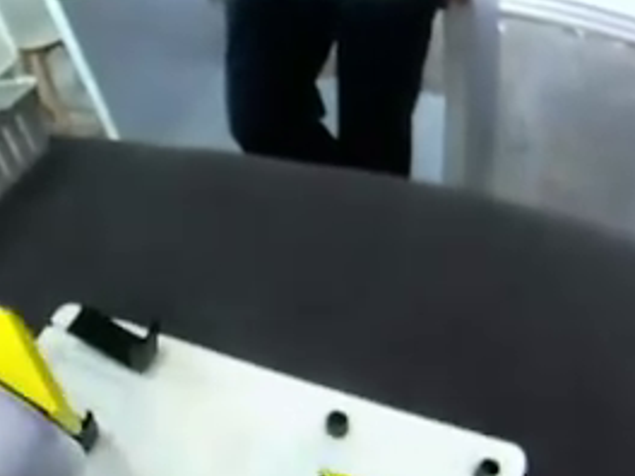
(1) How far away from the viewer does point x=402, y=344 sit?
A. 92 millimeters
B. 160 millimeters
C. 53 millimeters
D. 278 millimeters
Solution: D
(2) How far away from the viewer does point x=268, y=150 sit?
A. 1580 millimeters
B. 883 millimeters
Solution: B
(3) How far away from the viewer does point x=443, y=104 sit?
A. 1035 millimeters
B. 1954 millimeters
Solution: A
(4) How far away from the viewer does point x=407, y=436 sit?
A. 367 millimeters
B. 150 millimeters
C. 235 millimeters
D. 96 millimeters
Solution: C
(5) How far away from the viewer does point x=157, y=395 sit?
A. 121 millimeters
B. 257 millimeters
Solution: B
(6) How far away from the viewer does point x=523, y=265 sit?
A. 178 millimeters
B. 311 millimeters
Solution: B
